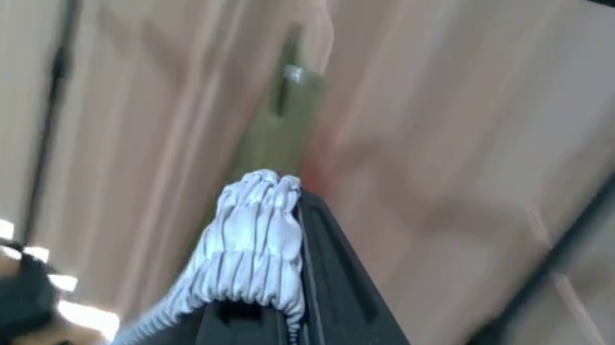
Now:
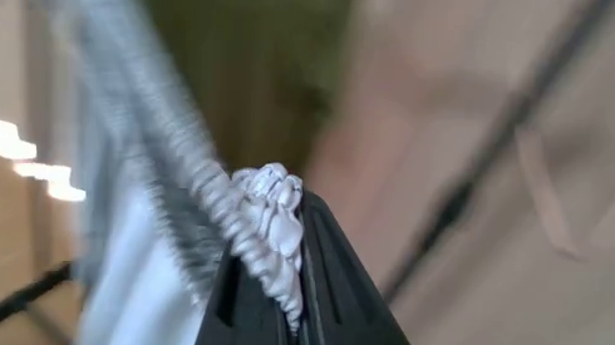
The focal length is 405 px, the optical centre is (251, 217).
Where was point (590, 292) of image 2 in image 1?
out of view
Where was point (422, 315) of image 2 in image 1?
out of view
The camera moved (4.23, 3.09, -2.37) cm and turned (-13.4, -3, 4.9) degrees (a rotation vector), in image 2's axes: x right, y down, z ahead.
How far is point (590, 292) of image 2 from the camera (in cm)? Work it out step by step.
In image 1: out of view, so can't triangulate
Depth by eye ≈ 67.6 cm
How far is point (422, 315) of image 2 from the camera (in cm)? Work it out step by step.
In image 1: out of view, so can't triangulate
Depth by eye ≈ 86.0 cm
